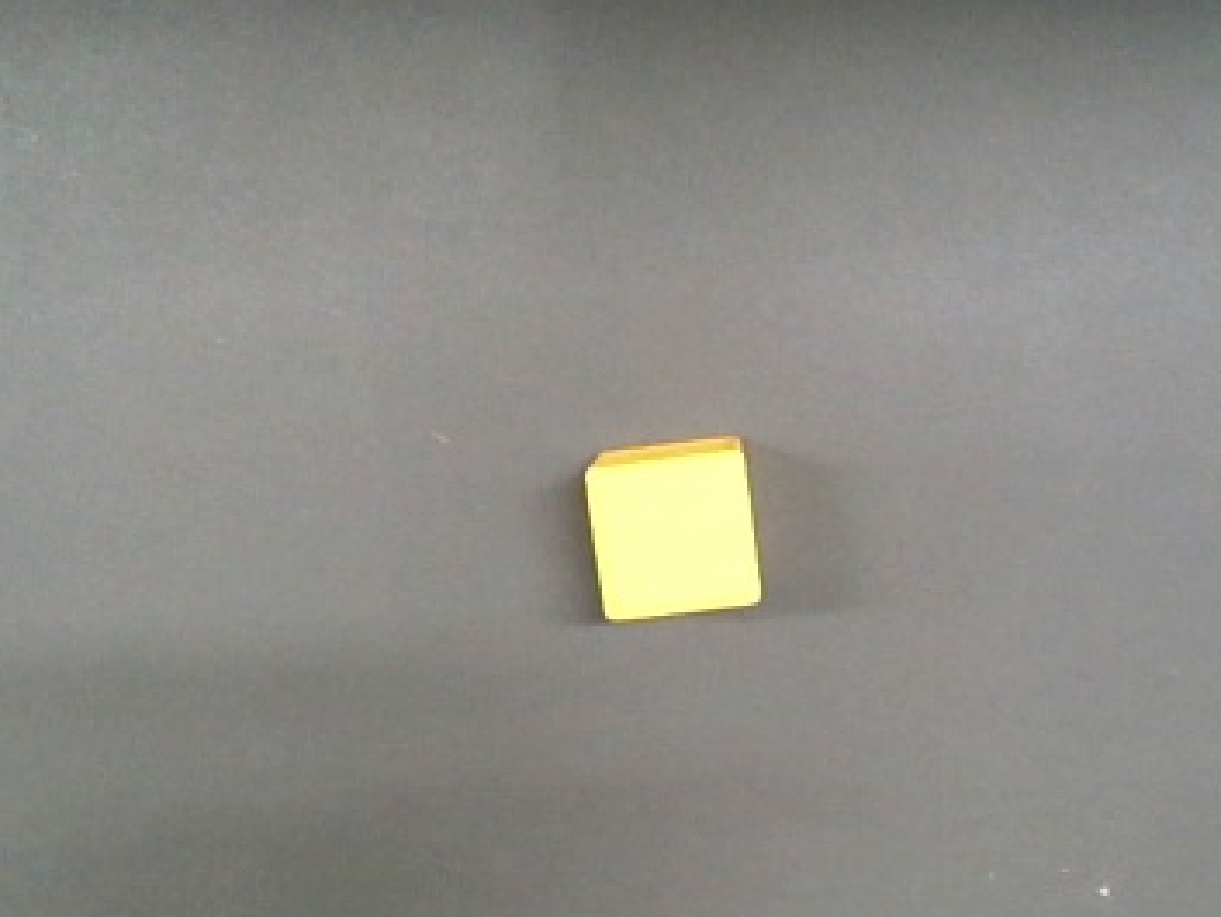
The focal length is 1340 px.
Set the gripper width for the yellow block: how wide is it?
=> 5.1 centimetres
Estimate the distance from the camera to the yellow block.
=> 42.3 centimetres
